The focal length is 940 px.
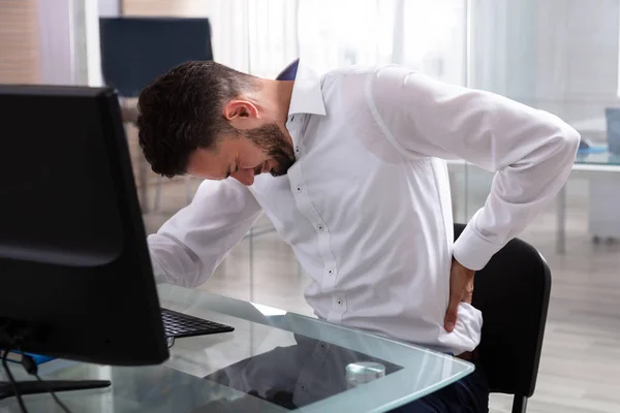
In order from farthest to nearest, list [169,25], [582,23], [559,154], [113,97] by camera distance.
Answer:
1. [169,25]
2. [582,23]
3. [559,154]
4. [113,97]

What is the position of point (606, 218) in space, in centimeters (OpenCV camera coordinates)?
(115, 5, 363)

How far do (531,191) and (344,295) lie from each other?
1.42 ft

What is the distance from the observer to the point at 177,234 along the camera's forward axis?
82.8 inches

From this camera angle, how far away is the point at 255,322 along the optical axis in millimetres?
1716

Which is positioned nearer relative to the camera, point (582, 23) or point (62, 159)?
point (62, 159)

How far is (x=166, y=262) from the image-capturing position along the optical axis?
6.77 ft

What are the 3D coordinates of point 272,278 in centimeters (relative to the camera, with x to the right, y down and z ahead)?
(-18, 34, 445)

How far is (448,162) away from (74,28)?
79.9 inches

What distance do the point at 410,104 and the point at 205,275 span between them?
68 centimetres

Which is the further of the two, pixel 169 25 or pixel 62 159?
pixel 169 25

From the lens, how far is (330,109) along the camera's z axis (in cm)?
190

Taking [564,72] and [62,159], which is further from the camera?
[564,72]

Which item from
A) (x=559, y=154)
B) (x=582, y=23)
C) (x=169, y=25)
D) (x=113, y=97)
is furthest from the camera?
(x=169, y=25)

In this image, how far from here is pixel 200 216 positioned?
2115 mm

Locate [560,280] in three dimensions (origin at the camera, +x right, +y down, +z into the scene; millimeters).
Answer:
(1006, 297, 3762)

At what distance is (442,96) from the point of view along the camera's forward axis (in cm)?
174

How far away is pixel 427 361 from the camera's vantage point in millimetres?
1455

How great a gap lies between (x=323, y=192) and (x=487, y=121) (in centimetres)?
37

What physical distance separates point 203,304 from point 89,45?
10.2 ft

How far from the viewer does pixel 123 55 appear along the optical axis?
452cm

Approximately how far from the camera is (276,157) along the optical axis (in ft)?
6.12

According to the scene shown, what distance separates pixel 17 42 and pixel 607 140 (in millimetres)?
2939
